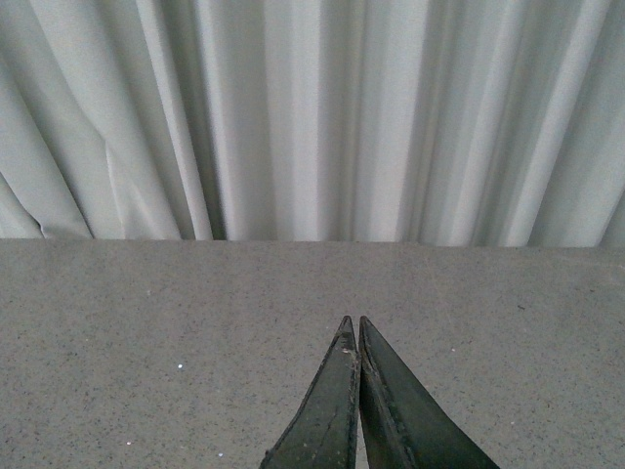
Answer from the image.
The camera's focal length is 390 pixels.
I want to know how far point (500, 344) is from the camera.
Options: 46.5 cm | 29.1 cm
46.5 cm
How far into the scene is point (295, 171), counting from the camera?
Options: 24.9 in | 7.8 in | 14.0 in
24.9 in
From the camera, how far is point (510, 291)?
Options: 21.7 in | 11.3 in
21.7 in
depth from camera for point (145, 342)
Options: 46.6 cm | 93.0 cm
46.6 cm
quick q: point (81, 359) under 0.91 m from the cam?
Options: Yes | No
Yes
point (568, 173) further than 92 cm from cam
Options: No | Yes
No
